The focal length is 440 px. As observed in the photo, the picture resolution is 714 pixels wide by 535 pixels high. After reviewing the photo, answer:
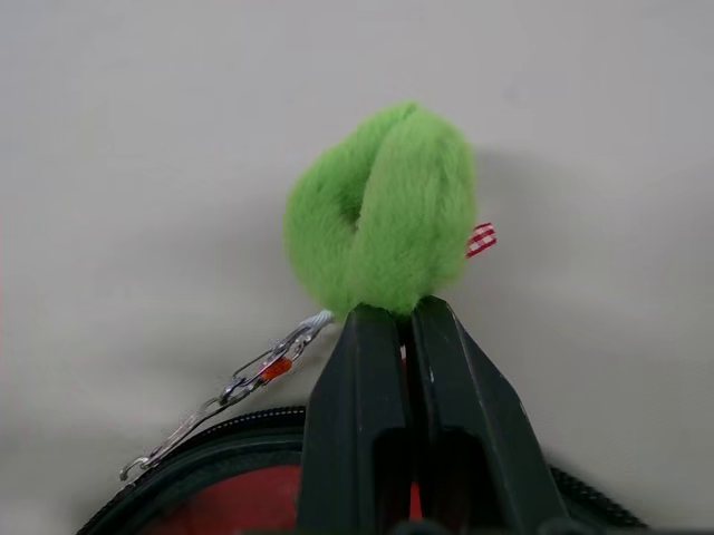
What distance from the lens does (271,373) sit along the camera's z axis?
0.396ft

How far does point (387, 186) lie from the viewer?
0.083 m

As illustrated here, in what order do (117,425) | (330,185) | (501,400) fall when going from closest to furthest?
(501,400)
(330,185)
(117,425)

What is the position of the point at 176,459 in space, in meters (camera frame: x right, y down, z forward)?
(-0.049, 0.054, 0.122)

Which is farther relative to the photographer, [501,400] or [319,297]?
[319,297]

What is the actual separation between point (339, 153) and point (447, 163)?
26 millimetres

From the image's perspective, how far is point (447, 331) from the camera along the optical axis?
2.91 inches

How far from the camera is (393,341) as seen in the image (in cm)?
7.3

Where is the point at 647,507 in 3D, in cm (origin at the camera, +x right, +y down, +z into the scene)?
(7.0, 5.7, 10.3)

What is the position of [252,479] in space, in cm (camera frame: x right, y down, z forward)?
(-2.7, 5.8, 11.9)

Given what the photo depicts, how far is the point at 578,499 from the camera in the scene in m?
0.104

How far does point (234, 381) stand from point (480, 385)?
0.087 m

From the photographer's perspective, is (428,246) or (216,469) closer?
(428,246)

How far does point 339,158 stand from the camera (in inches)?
3.80

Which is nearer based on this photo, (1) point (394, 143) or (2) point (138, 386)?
(1) point (394, 143)

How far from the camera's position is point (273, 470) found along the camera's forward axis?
11.7cm

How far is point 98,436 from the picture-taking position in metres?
0.144

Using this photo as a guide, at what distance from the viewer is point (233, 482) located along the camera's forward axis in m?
0.121

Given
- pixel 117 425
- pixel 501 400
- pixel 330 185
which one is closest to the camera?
pixel 501 400

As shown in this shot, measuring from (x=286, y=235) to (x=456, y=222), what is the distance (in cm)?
4.1

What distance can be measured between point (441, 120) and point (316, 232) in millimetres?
35
